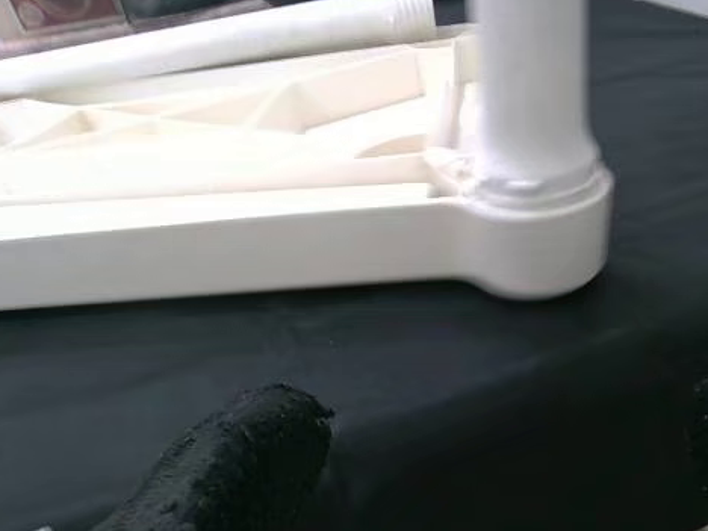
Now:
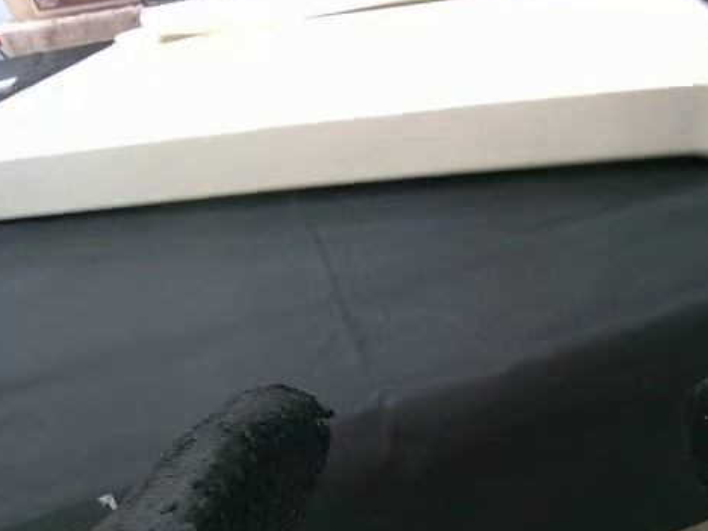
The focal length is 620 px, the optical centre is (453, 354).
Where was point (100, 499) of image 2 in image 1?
out of view
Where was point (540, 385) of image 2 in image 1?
[485, 413]
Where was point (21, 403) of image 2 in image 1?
out of view
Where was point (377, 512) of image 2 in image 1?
out of view
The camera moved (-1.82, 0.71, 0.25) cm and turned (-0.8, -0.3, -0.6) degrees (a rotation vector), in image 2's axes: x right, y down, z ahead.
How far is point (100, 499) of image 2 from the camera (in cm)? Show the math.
Match in image 1: out of view, so can't triangulate
Depth by eye ≈ 18.5 cm
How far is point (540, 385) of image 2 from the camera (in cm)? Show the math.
Match in image 1: (485, 413)
Lens distortion: small
Without the rotation = (485, 413) rotated by (0.8, 0.3, 0.6) degrees = (488, 405)
Parallax in x = 488 - 540 = -52 px
Pixels from centre = 488 - 453 = 35 px
Depth = (focal length · move right - pixels from centre · move ahead) / parallax = (620 · (-1.82) - 35 · 0.25) / (-52) = (-1128.4 - 8.75) / (-52) = -1137.15 / (-52) = 21.9 cm
